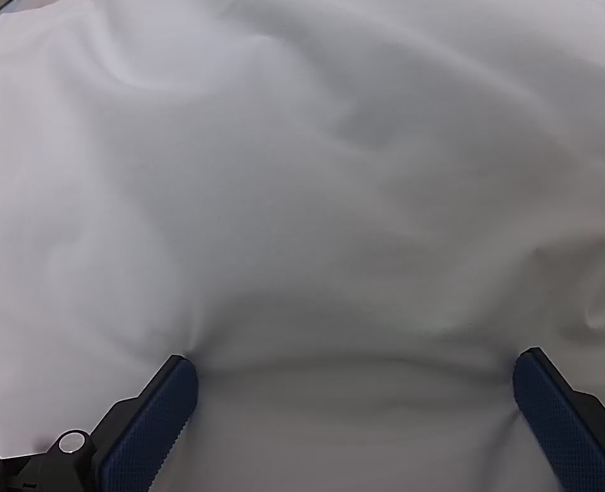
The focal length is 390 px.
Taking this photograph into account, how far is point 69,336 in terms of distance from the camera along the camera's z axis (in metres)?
0.118

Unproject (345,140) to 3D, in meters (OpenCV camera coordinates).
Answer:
(0.014, -0.036, 0.129)

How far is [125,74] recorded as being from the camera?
0.505 feet

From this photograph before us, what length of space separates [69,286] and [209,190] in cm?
6.3

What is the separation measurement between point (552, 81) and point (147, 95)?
17.2 centimetres

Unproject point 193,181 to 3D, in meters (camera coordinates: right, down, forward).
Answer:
(-0.038, -0.022, 0.130)

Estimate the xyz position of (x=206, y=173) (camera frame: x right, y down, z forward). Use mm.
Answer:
(-33, -25, 130)

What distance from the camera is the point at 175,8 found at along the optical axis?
0.161 meters

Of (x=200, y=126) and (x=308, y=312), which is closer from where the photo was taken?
(x=308, y=312)

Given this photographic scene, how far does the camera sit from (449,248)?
0.114m

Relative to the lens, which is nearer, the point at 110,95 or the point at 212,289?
the point at 212,289

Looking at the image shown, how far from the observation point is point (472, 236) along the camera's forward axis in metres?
0.114

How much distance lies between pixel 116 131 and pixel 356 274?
11.3 cm

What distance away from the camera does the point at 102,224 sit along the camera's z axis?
132 mm

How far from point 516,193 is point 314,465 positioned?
10.8 cm

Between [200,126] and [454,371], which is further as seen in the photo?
[200,126]

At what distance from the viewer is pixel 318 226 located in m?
0.119

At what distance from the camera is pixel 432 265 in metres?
0.112

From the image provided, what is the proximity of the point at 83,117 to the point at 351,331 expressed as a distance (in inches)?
5.82

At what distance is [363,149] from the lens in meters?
0.127
